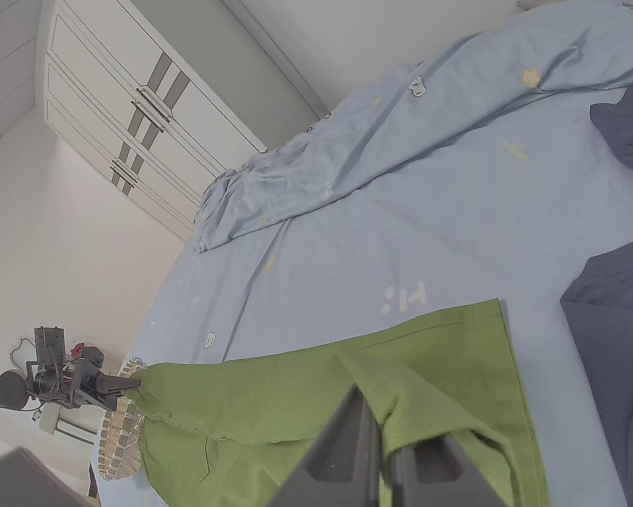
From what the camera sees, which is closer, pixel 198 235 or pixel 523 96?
pixel 523 96

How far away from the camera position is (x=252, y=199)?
0.698m

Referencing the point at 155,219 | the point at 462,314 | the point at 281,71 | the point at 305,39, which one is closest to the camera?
the point at 462,314

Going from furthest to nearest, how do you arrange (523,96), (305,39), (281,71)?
1. (281,71)
2. (305,39)
3. (523,96)

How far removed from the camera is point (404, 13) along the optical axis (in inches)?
34.86

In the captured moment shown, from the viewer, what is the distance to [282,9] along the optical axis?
1044 millimetres

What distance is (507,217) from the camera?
21.1 centimetres

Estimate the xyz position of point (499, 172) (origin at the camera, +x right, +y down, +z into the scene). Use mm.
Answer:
(207, -94, 246)

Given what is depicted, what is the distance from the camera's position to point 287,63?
1.278 metres

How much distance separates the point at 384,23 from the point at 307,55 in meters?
0.445

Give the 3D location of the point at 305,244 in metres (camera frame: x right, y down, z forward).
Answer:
(-0.018, -0.015, 0.448)

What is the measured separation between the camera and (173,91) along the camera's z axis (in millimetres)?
1061

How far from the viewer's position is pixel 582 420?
0.091m

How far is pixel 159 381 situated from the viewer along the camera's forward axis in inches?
13.60

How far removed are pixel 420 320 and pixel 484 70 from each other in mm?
391

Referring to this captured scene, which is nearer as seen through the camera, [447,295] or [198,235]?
[447,295]

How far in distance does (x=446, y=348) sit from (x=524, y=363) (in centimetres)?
5.8

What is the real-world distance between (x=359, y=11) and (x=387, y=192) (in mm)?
1192

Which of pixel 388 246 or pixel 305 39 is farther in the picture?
pixel 305 39

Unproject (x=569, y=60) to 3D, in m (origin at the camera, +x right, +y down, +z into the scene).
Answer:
(0.339, -0.280, 0.202)

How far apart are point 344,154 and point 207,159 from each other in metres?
1.170

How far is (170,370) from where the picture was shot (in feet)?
1.131

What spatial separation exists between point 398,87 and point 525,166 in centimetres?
32.9
